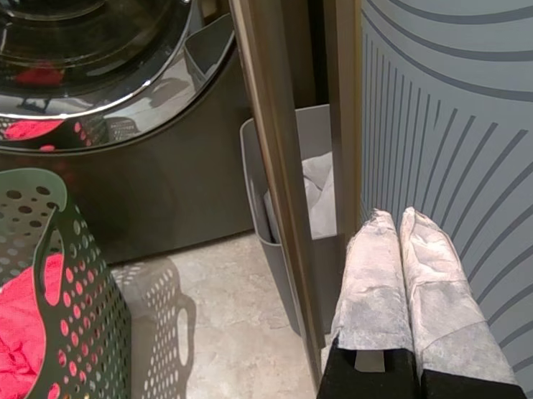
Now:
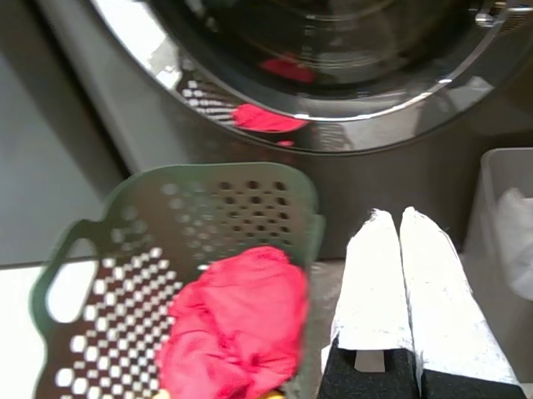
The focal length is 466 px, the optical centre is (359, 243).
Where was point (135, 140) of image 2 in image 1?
out of view
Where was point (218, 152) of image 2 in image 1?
out of view
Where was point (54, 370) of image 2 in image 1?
out of view
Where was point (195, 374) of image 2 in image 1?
out of view
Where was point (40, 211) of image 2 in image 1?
out of view
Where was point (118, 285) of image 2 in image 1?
out of view
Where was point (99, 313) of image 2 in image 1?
out of view
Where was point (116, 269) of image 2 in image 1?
out of view
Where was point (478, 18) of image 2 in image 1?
out of view
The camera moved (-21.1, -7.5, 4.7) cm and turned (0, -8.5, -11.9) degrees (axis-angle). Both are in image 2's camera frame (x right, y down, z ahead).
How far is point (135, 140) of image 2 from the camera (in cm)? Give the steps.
Match in image 1: out of view, so can't triangulate
Depth by eye ≈ 67.5 cm
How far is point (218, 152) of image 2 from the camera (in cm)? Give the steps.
Match in image 1: out of view, so can't triangulate
Depth by eye ≈ 69.3 cm
